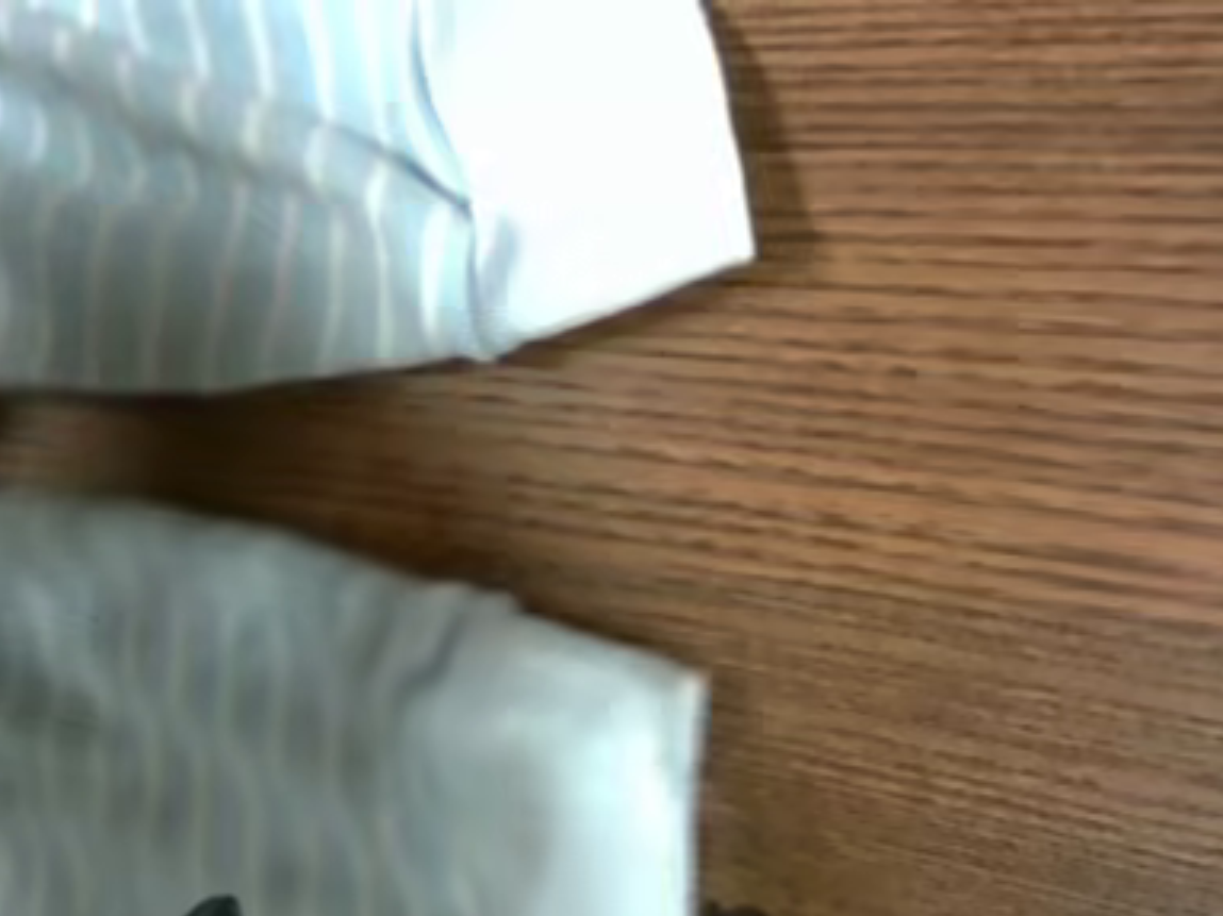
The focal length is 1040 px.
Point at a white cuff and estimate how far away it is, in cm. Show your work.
Position in the image: (576, 84)
Endpoints: (468, 176), (731, 121)
Apparent size = sqrt((731 - 468)^2 + (176 - 121)^2) = 269 px
Physical size ≈ 3.5 cm
Distance from the camera = focal length * physical size / apparent size = 1040 * 3.5 / 269 = 13.5 cm
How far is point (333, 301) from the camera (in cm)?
15.2
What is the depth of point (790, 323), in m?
0.131
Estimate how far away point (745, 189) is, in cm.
13.0
